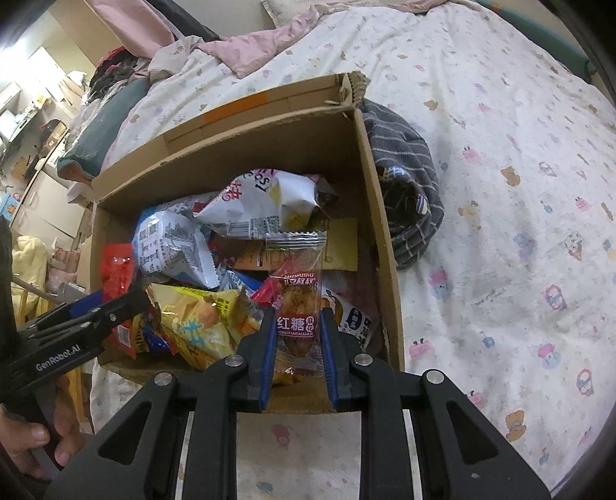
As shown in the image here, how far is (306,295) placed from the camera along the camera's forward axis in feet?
0.39

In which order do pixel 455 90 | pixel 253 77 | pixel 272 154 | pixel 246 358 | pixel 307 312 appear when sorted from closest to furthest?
pixel 246 358 < pixel 307 312 < pixel 272 154 < pixel 455 90 < pixel 253 77

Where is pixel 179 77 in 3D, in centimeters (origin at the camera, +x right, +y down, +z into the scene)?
(-31.6, -47.1, 43.5)

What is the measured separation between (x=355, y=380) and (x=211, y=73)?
0.75 metres

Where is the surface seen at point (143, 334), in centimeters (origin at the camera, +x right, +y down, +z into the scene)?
(-15.7, 7.9, 19.3)

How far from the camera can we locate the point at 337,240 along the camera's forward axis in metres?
0.19

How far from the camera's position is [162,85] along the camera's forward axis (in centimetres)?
40.6

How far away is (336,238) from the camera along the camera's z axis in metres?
0.19

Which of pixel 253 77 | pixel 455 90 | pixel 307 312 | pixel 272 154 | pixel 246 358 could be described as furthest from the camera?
pixel 253 77

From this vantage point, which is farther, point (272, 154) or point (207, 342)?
point (272, 154)

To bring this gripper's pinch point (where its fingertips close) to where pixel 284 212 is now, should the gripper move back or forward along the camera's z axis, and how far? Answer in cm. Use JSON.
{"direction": "forward", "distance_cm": 2.6}

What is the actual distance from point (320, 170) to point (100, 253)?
0.818 feet

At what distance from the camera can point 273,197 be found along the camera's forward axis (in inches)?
6.36

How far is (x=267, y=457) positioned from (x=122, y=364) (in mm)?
174

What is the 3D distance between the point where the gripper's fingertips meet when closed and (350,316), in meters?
0.06

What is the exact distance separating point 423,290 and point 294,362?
0.15 metres

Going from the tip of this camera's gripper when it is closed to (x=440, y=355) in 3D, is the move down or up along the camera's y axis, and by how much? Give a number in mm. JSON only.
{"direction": "down", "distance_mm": 51}

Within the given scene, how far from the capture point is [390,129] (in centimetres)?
20.5

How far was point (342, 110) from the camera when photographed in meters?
0.13

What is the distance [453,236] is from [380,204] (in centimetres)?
13.1

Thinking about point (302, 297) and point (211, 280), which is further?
point (211, 280)

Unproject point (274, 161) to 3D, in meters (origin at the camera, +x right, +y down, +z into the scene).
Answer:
(-0.020, -0.078, 0.185)

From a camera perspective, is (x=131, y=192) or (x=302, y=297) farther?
(x=131, y=192)

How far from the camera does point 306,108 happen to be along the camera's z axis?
274 mm

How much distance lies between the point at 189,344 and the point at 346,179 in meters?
0.20

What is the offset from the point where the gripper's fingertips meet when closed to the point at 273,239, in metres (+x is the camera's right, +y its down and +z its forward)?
(-0.015, -0.045, 0.003)

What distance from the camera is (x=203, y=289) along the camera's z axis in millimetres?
181
